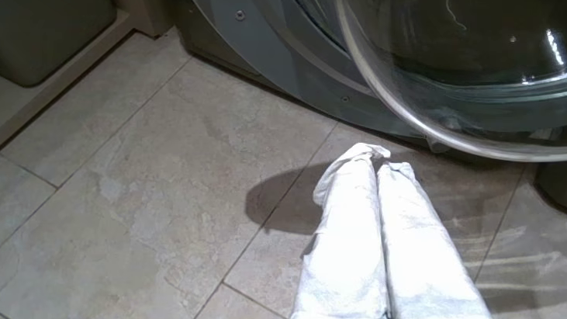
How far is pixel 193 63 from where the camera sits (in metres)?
1.065

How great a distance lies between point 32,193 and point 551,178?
34.91 inches

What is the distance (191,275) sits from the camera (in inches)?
31.52

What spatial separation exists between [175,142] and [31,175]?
0.256 meters

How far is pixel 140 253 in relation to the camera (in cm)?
82.8

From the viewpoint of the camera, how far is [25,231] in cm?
86.5

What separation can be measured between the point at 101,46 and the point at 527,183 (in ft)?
2.843

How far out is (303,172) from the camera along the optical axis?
89.8cm

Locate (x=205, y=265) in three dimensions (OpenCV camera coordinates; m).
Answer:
(-0.124, 0.169, 0.809)

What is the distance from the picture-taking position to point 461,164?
89.1cm

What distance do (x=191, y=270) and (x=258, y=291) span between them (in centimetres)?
11.4

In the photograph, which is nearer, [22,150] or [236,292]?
[236,292]

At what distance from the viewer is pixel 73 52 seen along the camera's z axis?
1.034 metres

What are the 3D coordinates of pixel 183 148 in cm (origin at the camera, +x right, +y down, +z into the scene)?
(-18.0, -1.8, 94.6)

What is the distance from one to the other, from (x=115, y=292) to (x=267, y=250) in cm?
24.2

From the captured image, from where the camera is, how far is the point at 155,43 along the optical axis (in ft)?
3.627

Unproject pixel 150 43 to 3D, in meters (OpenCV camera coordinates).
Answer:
(-0.274, -0.240, 1.107)

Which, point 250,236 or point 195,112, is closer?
point 250,236

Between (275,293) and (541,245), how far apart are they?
0.444 meters

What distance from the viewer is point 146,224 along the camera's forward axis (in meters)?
0.858

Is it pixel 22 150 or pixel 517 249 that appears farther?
pixel 22 150
